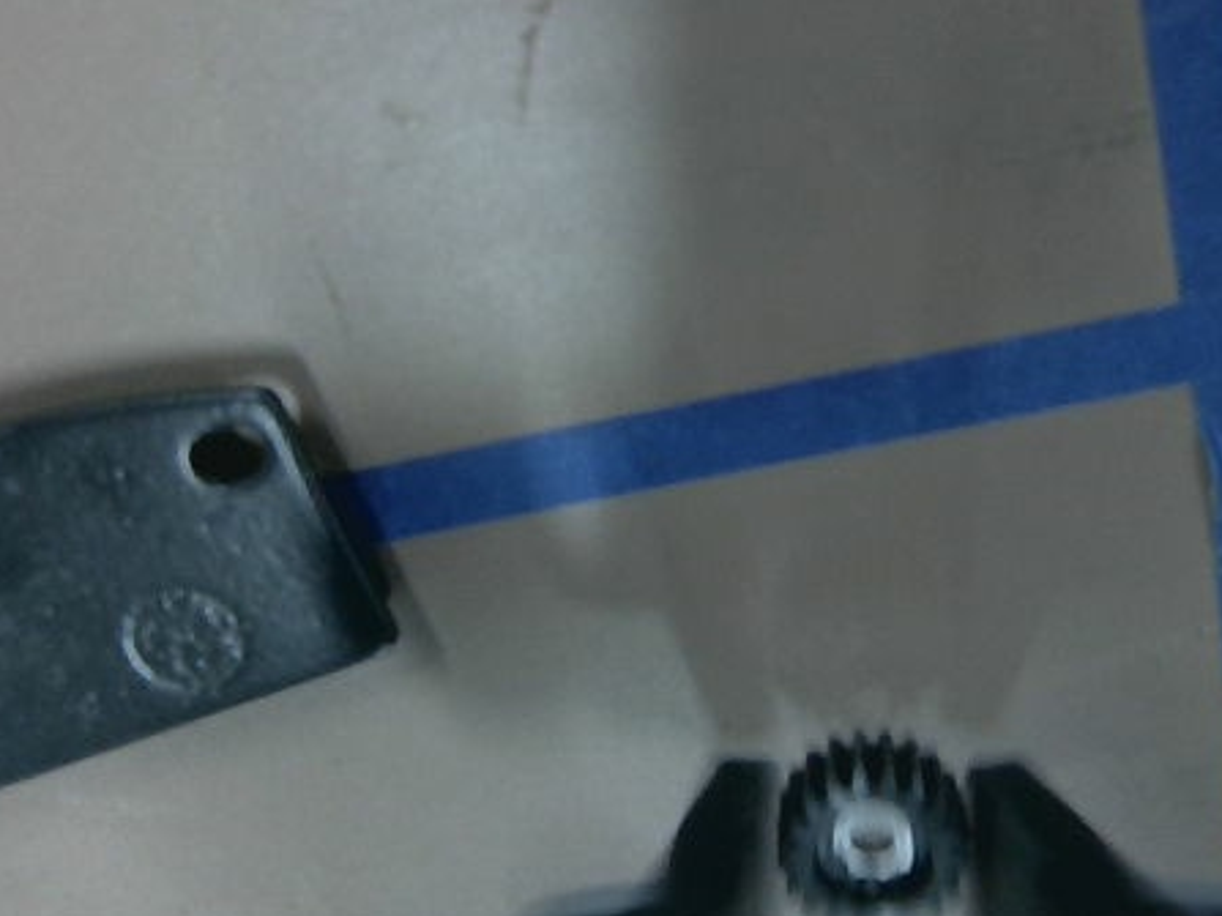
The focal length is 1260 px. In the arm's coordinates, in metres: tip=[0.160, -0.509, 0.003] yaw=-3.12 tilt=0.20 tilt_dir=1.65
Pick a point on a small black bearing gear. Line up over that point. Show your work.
Small black bearing gear: at (876, 829)
Where the gripper would land: (868, 822)
Error right in the picture: about 0.000 m
Error up in the picture: about 0.006 m
Picture right, in the arm's axes = (cos(yaw), sin(yaw)) = (cos(-3.12), sin(-3.12)) = (-1.000, -0.022)
Picture up, in the arm's axes = (-sin(yaw), cos(yaw)) = (0.022, -1.000)
Move = error right * picture right + error up * picture up = 0.000 * (-1.000, -0.022) + 0.006 * (0.022, -1.000) = (0.000, -0.006) m
Target = tip + move = (0.160, -0.509) + (0.000, -0.006) = (0.160, -0.515) m
Distance to move = sqrt(0.000^2 + (-0.006)^2) = 0.006 m
Lined up before moving (within 0.02 m)? 0.006 < 0.02, so yes
